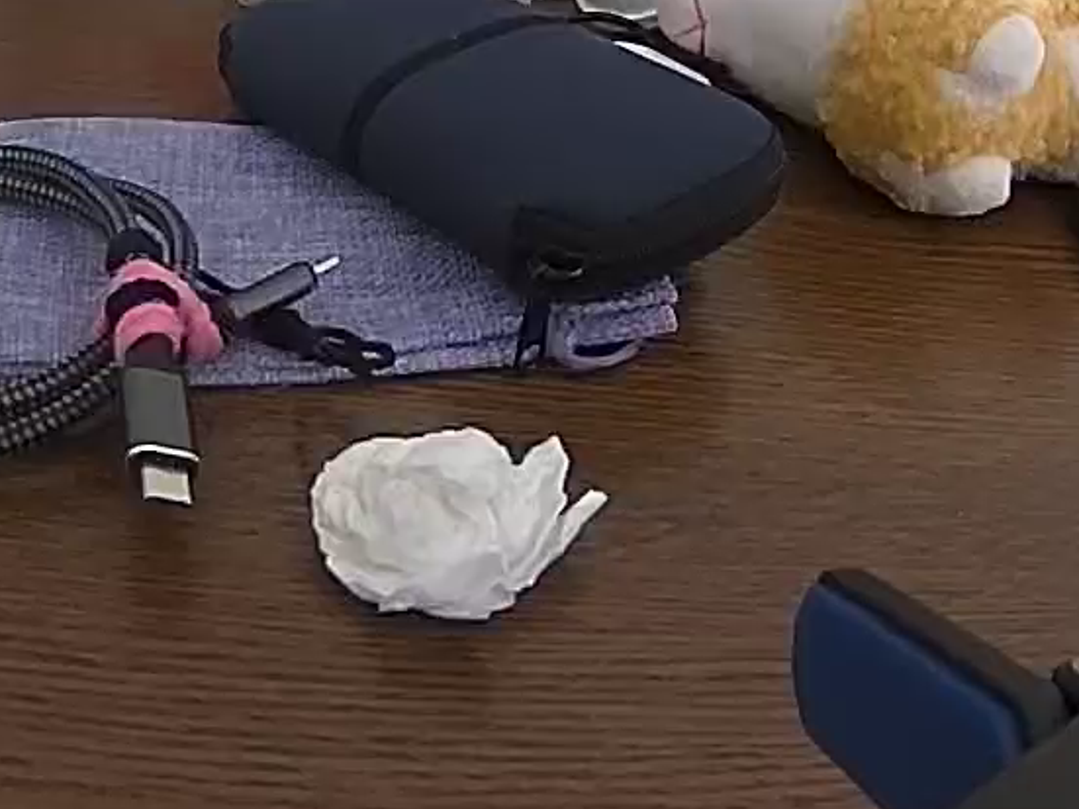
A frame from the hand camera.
If the picture loses rows of pixels from its top, does the yellow plush sheep outlast the white tissue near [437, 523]?
No

After img = np.flipud(img), which side of the yellow plush sheep is the white tissue on, right or left?
Left

With the photo rotated by two full turns, is the yellow plush sheep to the right or left of the white tissue?
Right

If y grows downward from the top of the photo, does the white tissue have a smaller y than the yellow plush sheep?
No

If each were laid down on its own shelf, which would need the shorter shelf, the white tissue or the yellow plush sheep?
The white tissue

Centered and lined up on top of the white tissue, would the yellow plush sheep extend past both ends of it?
Yes

